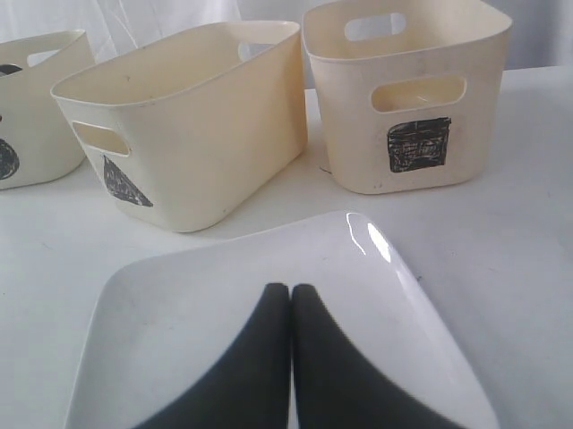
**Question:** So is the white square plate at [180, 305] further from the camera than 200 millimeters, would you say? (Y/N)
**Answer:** Y

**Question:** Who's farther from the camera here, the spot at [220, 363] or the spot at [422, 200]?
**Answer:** The spot at [422, 200]

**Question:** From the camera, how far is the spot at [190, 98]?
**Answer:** 369 millimeters

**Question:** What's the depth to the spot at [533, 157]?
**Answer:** 465 millimeters

